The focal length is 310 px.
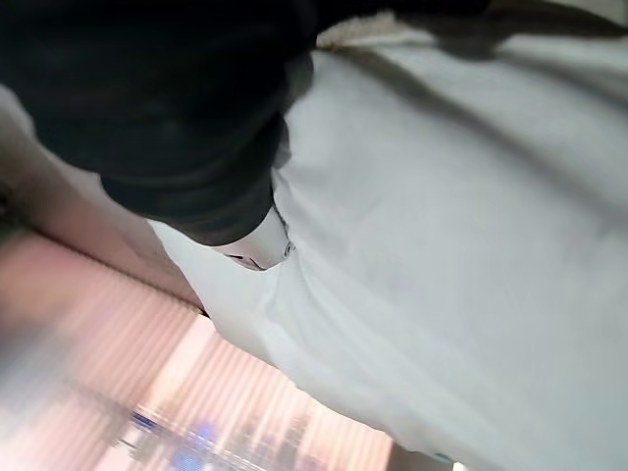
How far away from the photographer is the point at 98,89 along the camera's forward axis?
0.102m

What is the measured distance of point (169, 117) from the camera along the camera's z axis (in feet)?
0.354

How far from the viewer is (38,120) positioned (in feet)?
0.381

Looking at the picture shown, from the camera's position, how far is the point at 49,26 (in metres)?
0.091

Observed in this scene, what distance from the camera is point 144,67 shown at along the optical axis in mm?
99

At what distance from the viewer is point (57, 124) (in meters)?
0.117

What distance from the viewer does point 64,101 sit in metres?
0.105

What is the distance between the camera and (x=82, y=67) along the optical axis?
0.319ft

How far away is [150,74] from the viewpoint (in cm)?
10.1
